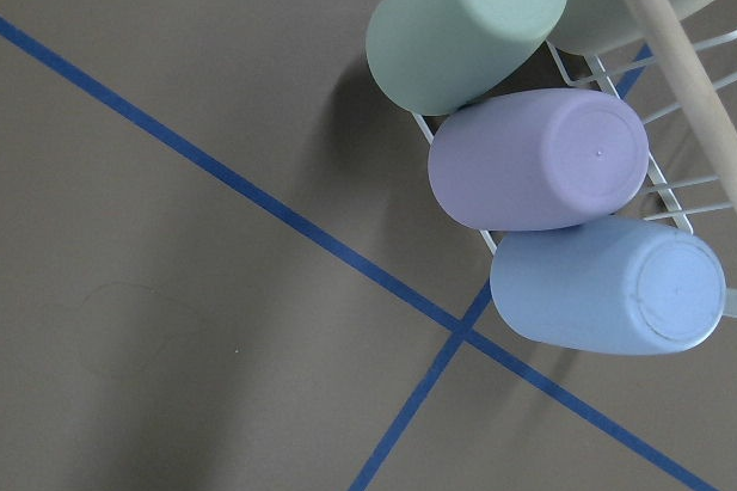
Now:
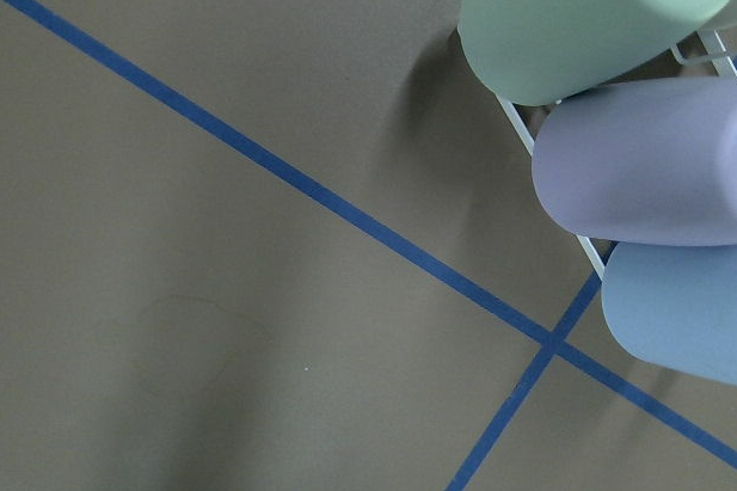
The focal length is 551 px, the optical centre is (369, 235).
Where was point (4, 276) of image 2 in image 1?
out of view
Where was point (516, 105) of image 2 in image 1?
[424, 117]
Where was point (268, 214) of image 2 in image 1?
[204, 210]
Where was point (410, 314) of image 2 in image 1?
[332, 303]
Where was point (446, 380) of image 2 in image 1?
[365, 363]
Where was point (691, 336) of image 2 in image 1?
[549, 307]
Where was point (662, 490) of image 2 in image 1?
[562, 467]
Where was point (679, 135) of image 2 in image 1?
[520, 134]
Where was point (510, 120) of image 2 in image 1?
[422, 130]
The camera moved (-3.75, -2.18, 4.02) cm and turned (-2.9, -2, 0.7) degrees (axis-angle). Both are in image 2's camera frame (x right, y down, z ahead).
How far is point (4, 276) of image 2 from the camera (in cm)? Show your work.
In image 1: out of view, so can't triangulate
Depth ~ 33.2 cm
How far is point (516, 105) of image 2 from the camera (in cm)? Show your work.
In image 1: (424, 117)
Lens distortion: small
Corrected for the turn = (424, 117) rotated by (2.9, 2, -0.7) degrees = (443, 86)
Shift in x = 443 - 516 = -73 px
Pixels from centre = 443 - 369 = 74 px
Depth = (focal length * move right - pixels from centre * move ahead) / shift = (551 * (-3.75) - 74 * 4.02) / (-73) = (-2066.25 - 297.48) / (-73) = -2363.73 / (-73) = 32.4 cm
